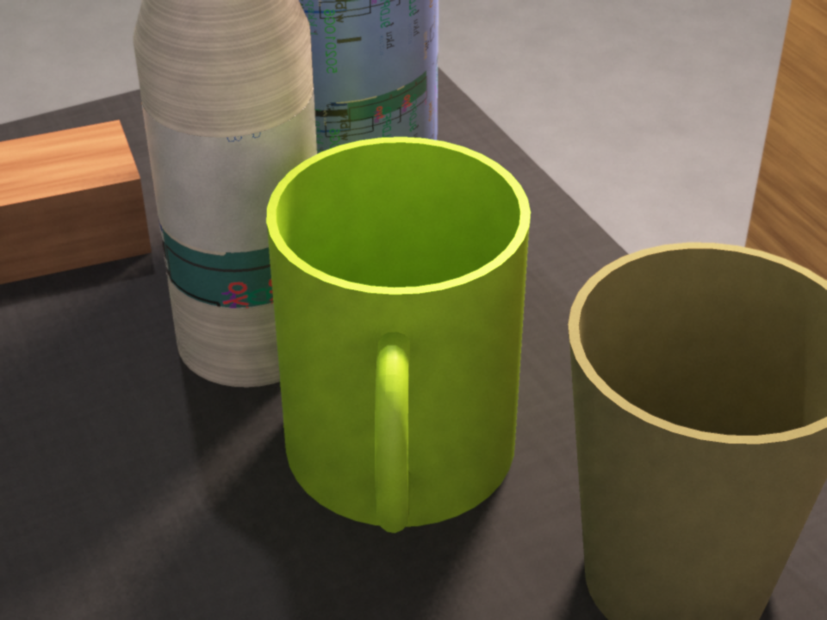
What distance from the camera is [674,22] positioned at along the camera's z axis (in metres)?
2.123

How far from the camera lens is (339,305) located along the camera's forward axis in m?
0.436

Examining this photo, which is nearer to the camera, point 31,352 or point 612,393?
point 612,393

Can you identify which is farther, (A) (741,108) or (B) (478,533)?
(A) (741,108)

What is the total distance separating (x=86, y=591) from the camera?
47.5 cm

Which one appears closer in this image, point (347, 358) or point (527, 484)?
point (347, 358)

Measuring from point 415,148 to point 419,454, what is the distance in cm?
10.6

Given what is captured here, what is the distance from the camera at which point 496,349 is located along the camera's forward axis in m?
0.461

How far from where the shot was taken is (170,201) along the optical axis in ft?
1.652

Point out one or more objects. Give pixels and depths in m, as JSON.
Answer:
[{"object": "mug", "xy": [423, 331], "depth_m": 0.439}]

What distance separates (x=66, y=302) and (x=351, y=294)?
201 millimetres

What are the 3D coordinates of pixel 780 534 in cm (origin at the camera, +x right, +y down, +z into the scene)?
(10.8, 6.6, 41.7)

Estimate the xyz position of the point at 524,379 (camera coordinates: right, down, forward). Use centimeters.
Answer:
(4.3, 2.7, 55.4)

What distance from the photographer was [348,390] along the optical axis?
45.8cm

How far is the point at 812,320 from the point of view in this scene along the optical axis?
0.433 meters

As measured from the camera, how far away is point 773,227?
1.008 meters

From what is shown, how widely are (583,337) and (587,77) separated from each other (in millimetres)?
1624

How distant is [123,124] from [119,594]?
29.0 cm
